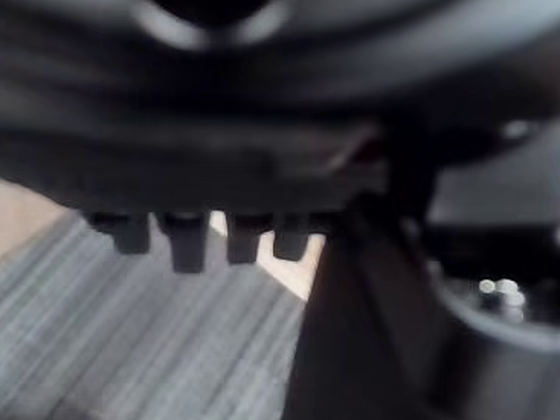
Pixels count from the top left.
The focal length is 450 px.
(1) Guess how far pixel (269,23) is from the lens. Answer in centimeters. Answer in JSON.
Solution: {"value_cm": 5.1}
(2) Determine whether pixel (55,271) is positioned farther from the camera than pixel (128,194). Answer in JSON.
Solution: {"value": true}
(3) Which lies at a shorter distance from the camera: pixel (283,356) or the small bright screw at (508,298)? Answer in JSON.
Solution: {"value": "small bright screw at (508,298)"}
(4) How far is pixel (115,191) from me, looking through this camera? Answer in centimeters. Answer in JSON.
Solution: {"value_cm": 6.5}
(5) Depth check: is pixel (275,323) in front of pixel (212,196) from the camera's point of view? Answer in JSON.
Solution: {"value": false}
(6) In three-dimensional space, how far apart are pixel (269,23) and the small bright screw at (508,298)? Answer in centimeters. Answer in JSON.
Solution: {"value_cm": 3.7}
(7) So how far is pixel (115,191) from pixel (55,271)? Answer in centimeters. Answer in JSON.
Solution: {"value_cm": 55.4}
